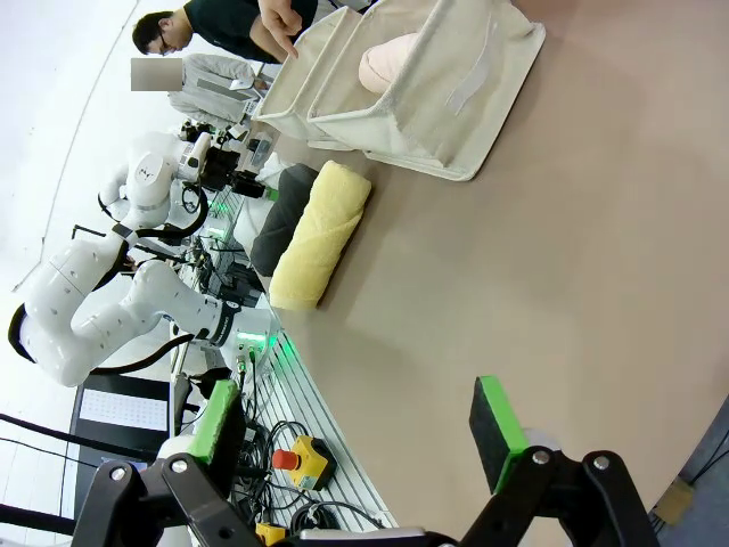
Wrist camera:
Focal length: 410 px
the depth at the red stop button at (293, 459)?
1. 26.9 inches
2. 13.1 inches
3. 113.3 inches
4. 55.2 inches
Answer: 1
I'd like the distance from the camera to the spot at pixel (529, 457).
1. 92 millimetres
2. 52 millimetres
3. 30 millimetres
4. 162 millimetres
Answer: 1
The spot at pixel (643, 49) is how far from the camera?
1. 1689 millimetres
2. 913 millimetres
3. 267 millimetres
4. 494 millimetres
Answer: 3
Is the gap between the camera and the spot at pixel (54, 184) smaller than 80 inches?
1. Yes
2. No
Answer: 2
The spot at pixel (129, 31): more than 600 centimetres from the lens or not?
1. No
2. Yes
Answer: 1
